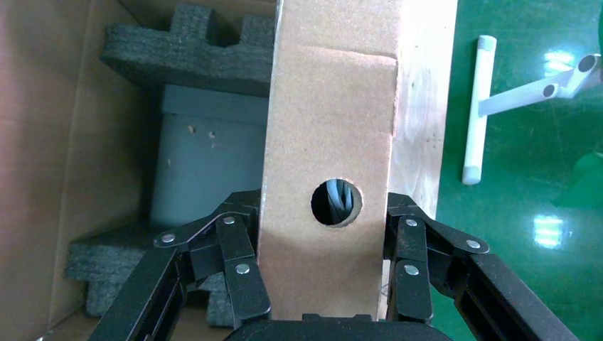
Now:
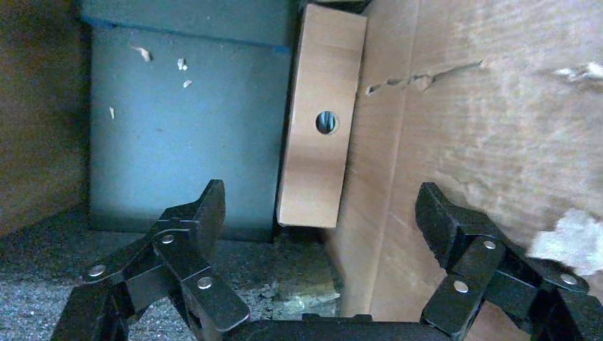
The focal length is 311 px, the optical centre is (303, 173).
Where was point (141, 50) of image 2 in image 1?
[189, 127]
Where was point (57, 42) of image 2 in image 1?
[140, 122]
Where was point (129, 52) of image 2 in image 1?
[182, 128]
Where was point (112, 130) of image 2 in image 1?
[168, 173]
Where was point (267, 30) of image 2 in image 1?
[262, 117]
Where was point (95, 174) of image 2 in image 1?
[155, 199]
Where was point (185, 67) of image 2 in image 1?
[213, 136]
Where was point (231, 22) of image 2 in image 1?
[241, 112]
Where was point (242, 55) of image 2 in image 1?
[247, 130]
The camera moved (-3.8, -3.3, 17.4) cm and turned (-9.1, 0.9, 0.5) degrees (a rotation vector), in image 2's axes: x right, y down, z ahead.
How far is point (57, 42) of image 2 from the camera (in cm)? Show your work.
Match in image 1: (140, 122)
Lens distortion: small
Without the rotation = (140, 122) rotated by (9.1, -0.9, -0.5) degrees = (126, 70)
Parallax in x = 126 - 57 = 69 px
Pixels from centre = 126 - 303 = -177 px
Depth = (focal length × move right - pixels from centre × move ahead) / parallax = (311 × (-3.8) - (-177) × 17.4) / 69 = (-1181.8 - (-3079.8)) / 69 = 1898 / 69 = 27.5 cm
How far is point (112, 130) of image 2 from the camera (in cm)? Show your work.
Match in image 1: (168, 173)
Lens distortion: small
Without the rotation = (168, 173) rotated by (9.1, -0.9, -0.5) degrees = (160, 124)
Parallax in x = 160 - 112 = 48 px
Pixels from centre = 160 - 303 = -143 px
Depth = (focal length × move right - pixels from centre × move ahead) / parallax = (311 × (-3.8) - (-143) × 17.4) / 48 = (-1181.8 - (-2488.2)) / 48 = 1306.4 / 48 = 27.2 cm
